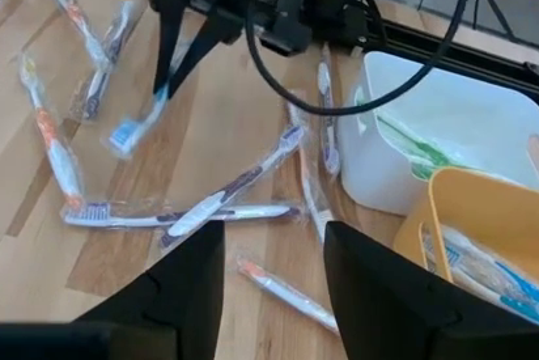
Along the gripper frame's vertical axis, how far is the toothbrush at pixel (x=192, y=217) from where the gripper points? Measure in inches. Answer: down 3.7 inches
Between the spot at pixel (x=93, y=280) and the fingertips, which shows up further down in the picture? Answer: the spot at pixel (x=93, y=280)
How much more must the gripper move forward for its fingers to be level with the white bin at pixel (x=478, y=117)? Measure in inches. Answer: 13.8 inches
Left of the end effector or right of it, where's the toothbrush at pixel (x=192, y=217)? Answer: left
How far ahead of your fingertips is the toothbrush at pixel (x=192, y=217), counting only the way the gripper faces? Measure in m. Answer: 0.192 metres
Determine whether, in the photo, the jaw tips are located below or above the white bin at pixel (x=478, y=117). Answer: below
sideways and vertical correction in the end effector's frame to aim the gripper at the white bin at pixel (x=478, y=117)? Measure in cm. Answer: right 25.2 centimetres; down 5.6 centimetres
